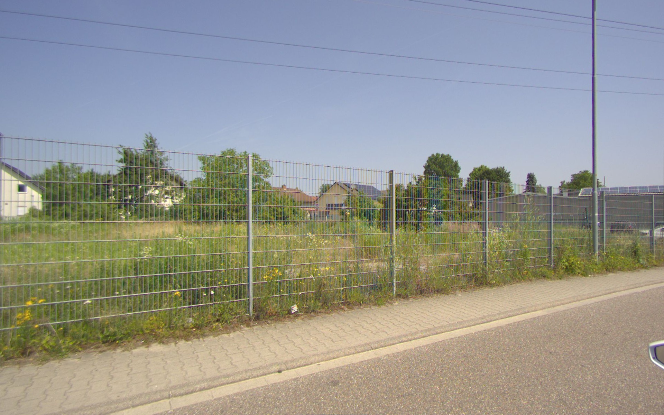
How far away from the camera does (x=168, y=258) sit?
4.57m

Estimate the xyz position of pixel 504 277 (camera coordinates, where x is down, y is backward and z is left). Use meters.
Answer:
(1.37, -7.18, -3.57)

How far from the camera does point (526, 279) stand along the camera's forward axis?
734cm

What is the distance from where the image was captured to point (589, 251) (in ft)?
28.7

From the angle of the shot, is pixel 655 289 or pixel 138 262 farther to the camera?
pixel 655 289

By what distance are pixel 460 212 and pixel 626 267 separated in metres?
7.80

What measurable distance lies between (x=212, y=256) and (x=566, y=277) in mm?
7619

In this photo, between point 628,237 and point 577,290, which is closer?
point 577,290

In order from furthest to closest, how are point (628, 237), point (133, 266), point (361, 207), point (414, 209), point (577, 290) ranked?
point (361, 207)
point (414, 209)
point (628, 237)
point (577, 290)
point (133, 266)

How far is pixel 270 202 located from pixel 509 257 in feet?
65.4

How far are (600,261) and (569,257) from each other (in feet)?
4.71

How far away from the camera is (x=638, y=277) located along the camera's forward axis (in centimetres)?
789

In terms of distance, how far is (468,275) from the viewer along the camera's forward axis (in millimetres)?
6936

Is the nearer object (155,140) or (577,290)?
(577,290)

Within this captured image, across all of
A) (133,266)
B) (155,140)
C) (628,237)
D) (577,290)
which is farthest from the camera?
(155,140)

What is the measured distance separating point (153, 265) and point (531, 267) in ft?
25.9

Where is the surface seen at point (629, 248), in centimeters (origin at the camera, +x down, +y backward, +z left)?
(110, -1015, -880)

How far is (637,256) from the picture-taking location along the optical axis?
10.0 metres

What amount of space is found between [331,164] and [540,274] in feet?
19.4

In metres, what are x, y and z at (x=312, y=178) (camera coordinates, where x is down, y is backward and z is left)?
(-0.45, -5.06, 0.33)

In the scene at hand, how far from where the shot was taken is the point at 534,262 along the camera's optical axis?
8.19 metres

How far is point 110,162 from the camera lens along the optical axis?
3729 millimetres

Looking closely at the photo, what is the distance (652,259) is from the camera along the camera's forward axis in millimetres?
10311
